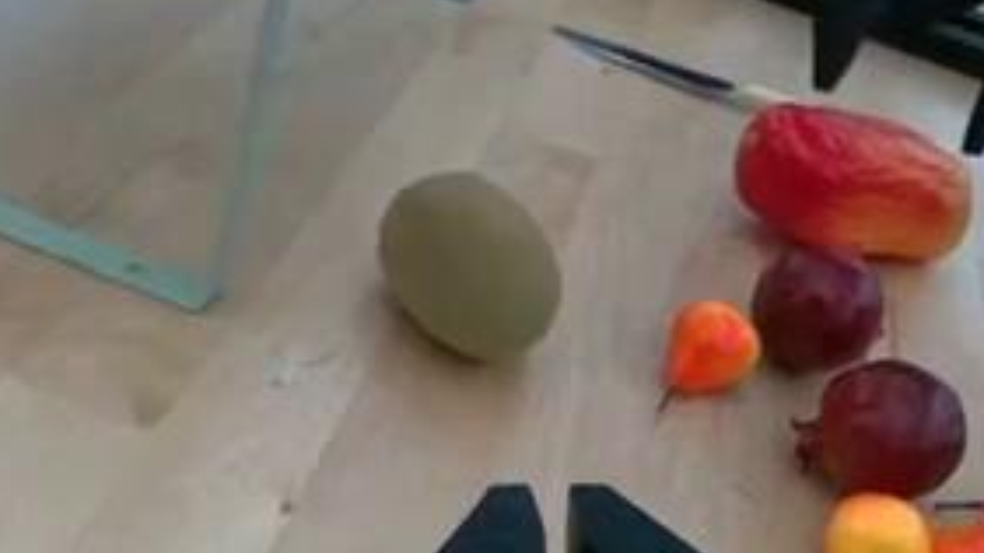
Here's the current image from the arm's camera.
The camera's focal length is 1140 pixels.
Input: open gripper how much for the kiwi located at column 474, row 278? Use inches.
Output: About 2.7 in.
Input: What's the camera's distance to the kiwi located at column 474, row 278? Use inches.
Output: About 14.5 in.
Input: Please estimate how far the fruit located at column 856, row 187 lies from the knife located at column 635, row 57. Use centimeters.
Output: About 17.8 cm.
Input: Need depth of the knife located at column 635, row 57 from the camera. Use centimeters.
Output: About 61.1 cm.
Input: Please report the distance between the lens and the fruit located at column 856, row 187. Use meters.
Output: About 0.471 m.
